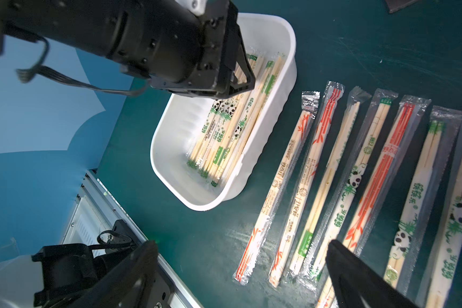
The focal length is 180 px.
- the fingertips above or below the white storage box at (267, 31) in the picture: Below
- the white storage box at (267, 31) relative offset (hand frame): Right 39 millimeters, up 116 millimeters, forward 229 millimeters
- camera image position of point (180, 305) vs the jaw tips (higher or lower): Lower
